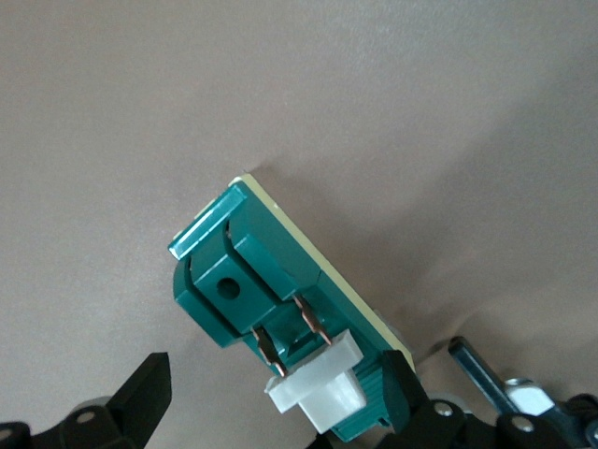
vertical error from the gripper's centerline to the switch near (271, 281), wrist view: Up by 44 millimetres
